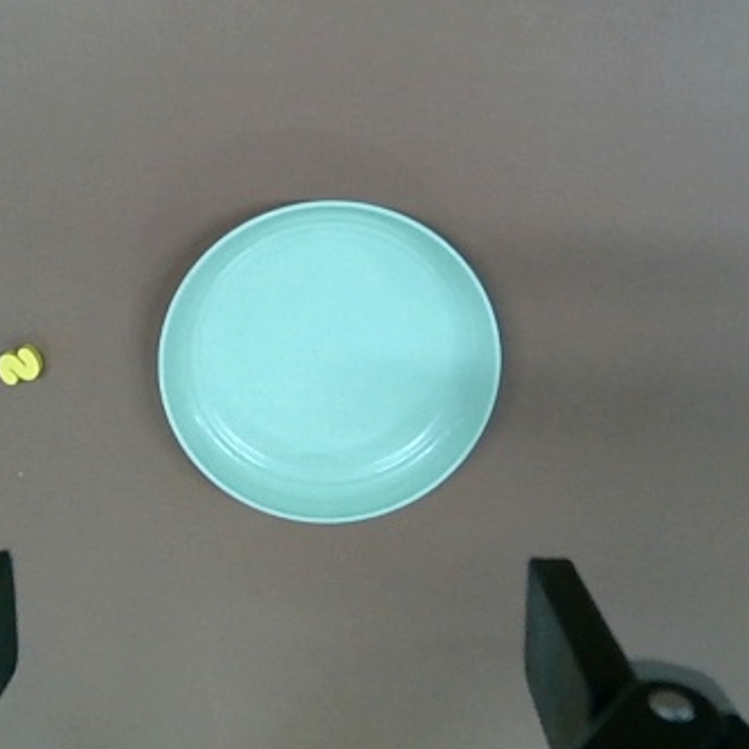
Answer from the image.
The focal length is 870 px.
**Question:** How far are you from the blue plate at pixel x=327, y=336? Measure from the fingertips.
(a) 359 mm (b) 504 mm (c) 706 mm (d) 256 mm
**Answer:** (a) 359 mm

